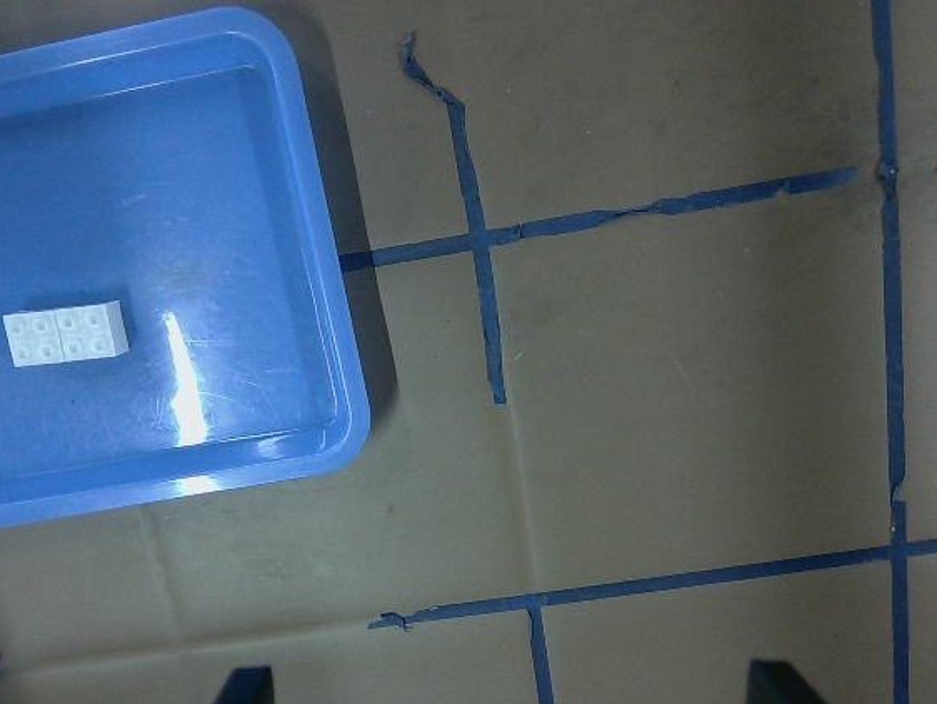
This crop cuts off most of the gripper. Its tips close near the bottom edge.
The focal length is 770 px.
(1) how much distance between gripper fingers and the blue tray near (245,167)
(Unit: cm)
Solution: about 37.6 cm
(2) Find the gripper-frame vertical offset from the pointing axis to the white blocks near (65,334). (Unit: cm)
Solution: 6.9 cm up
(3) hmm, the white blocks near (65,334)... left of my hand or right?
Solution: left
